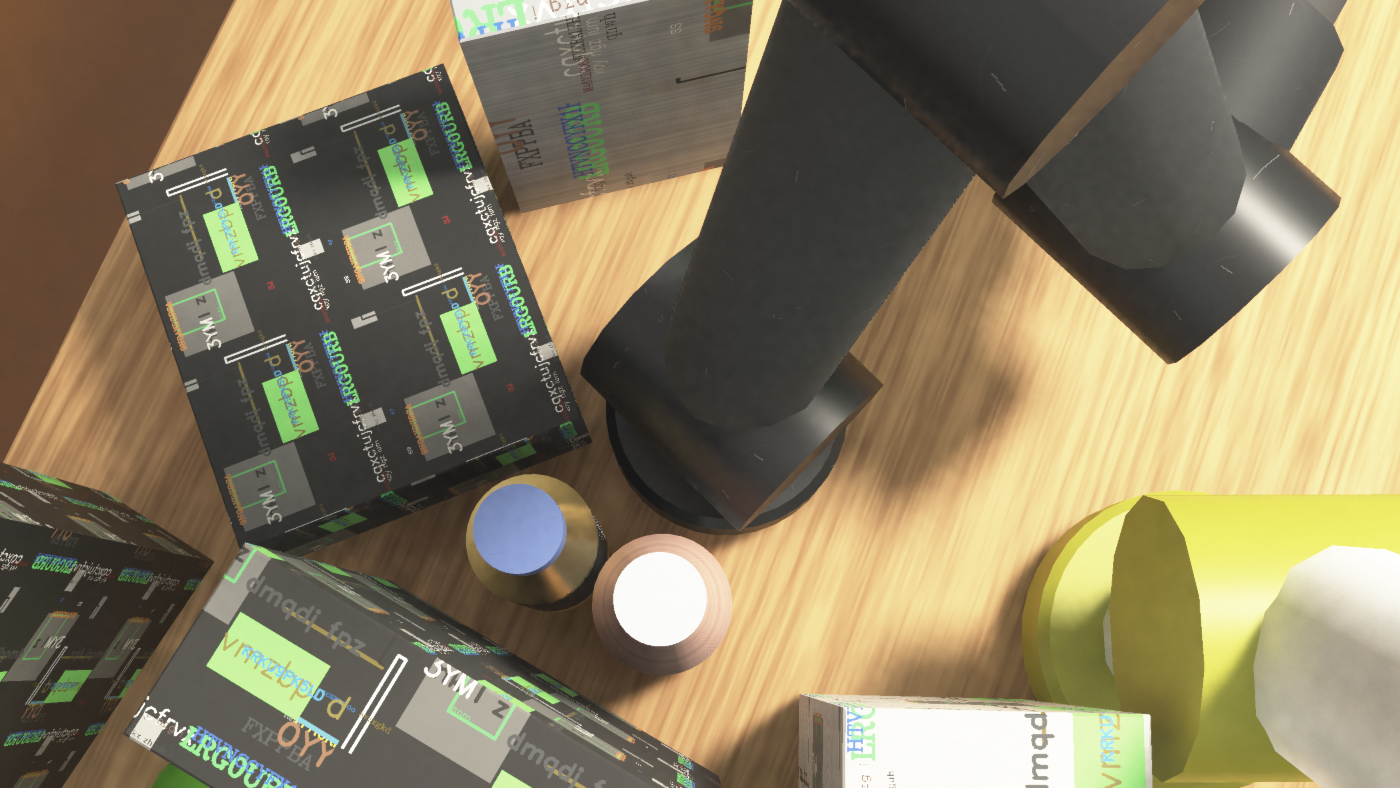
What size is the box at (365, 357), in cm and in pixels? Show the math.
Actual size: about 16.6 cm
Edges: (279, 123), (421, 509)
Apparent size = sqrt((421 - 279)^2 + (509 - 123)^2) = 411 px
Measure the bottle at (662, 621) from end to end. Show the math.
Actual size: about 4.8 cm
Edges: (662, 534), (662, 674)
Apparent size = 674 - 534 = 140 px
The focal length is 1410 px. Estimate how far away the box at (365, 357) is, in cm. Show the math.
Depth = focal length * actual size / apparent size = 1410 * 16.6 / 411 = 56.9 cm
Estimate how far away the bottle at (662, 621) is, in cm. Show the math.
Depth = focal length * actual size / apparent size = 1410 * 4.8 / 140 = 48.3 cm
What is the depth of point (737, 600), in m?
0.59
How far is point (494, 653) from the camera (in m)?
0.53
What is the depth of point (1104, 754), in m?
0.42
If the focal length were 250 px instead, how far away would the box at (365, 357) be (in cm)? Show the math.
Depth = focal length * actual size / apparent size = 250 * 16.6 / 411 = 10.1 cm
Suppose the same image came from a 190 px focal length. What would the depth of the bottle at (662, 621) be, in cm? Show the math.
Depth = focal length * actual size / apparent size = 190 * 4.8 / 140 = 6.5 cm
